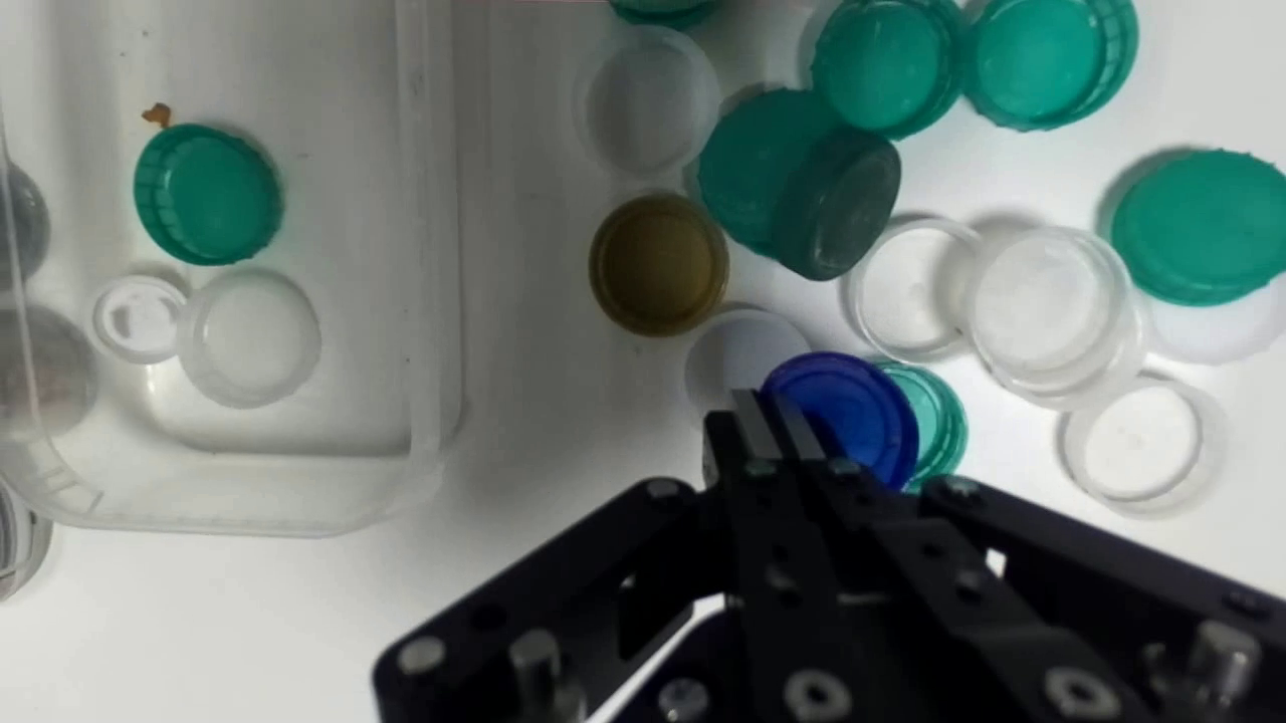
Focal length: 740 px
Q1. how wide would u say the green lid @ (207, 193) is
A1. 43 millimeters

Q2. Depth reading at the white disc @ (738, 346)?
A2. 218 millimeters

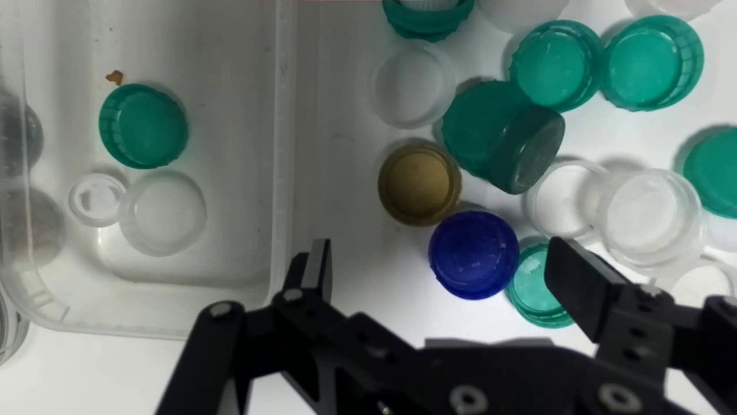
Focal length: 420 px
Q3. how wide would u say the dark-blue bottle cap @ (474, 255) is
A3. 43 millimeters

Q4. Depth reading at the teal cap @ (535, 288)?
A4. 210 millimeters

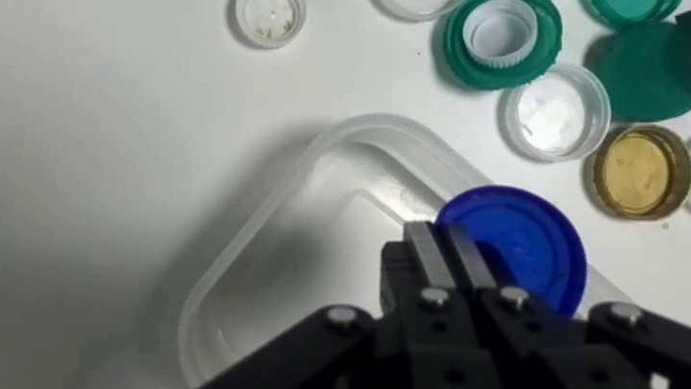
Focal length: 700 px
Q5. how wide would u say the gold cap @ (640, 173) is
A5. 41 millimeters

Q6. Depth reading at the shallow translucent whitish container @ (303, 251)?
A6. 274 millimeters

